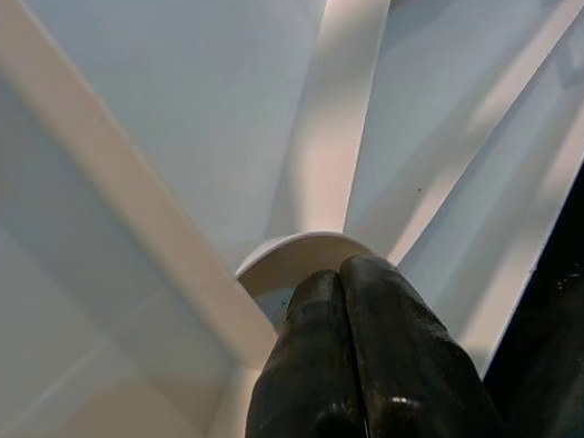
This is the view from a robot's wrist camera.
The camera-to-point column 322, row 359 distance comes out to 0.063 meters.
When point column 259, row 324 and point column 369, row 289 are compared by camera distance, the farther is point column 259, row 324.
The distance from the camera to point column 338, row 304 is 0.076 meters.
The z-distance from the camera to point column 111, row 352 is 0.107 meters.
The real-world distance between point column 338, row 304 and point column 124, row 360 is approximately 0.060 meters.
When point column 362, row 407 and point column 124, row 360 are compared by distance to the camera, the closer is point column 362, row 407.
